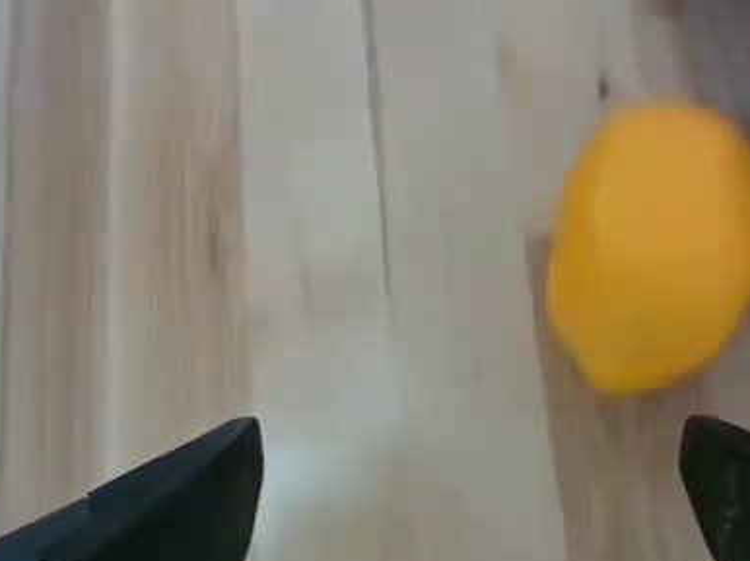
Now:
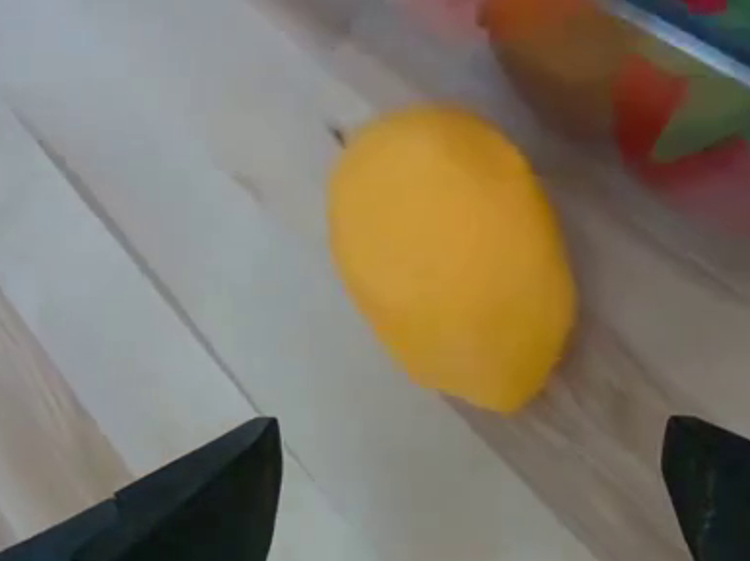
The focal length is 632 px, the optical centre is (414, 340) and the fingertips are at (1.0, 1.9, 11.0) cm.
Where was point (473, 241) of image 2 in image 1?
[699, 250]
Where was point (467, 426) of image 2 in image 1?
[540, 377]
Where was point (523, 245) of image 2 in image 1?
[731, 283]
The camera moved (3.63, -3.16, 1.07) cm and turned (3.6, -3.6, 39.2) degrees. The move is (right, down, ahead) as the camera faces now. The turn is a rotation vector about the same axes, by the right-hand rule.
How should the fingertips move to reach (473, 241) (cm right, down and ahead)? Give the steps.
In image 1: (699, 250)
Lens distortion: small
With the camera's turn undone = (699, 250) rotated by (-3.6, 3.6, -39.2) degrees = (629, 111)
Parallax in x = 629 - 473 = 156 px
Pixels from centre = 629 - 414 = 215 px
Depth = (focal length · move right - pixels from centre · move ahead) / parallax = (632 · 3.63 - 215 · 1.07) / 156 = (2294.16 - 230.05) / 156 = 2064.11 / 156 = 13.2 cm
Right of the camera = (x - centre x) · depth / focal length = (473 - 414) · 13.2 / 632 = 1.2 cm
Down from the camera = (y - centre y) · depth / focal length = (241 - 340) · 13.2 / 632 = -2.1 cm
Offset = (right, down, depth) - fingertips = (1.2, -2.1, 13.2) - (1.0, 1.9, 11.0) = (0.2, -4.0, 2.2) cm
Between the fingers? no
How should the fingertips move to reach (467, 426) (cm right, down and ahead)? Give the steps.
In image 1: (540, 377)
Lens distortion: small
With the camera's turn undone = (540, 377) rotated by (-3.6, 3.6, -39.2) degrees = (587, 312)
Parallax in x = 587 - 467 = 120 px
Pixels from centre = 587 - 414 = 173 px
Depth = (focal length · move right - pixels from centre · move ahead) / parallax = (632 · 3.63 - 173 · 1.07) / 120 = (2294.16 - 185.11) / 120 = 2109.05 / 120 = 17.6 cm
Right of the camera = (x - centre x) · depth / focal length = (467 - 414) · 17.6 / 632 = 1.5 cm
Down from the camera = (y - centre y) · depth / focal length = (426 - 340) · 17.6 / 632 = 2.4 cm
Offset = (right, down, depth) - fingertips = (1.5, 2.4, 17.6) - (1.0, 1.9, 11.0) = (0.5, 0.5, 6.6) cm
Between the fingers? no
